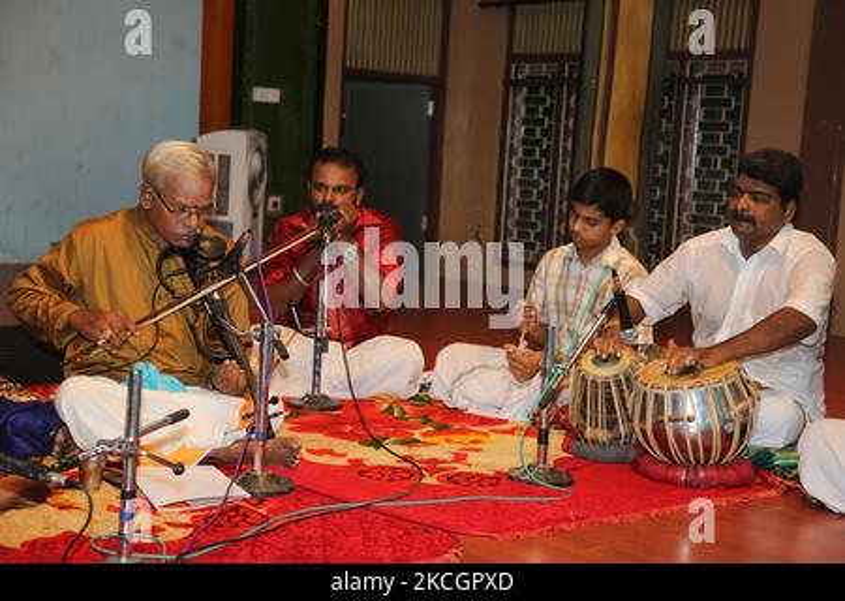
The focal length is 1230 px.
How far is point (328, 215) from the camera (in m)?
4.54
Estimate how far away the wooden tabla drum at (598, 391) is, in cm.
478.1
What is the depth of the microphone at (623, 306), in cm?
399.4
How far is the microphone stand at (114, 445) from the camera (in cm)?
286.9
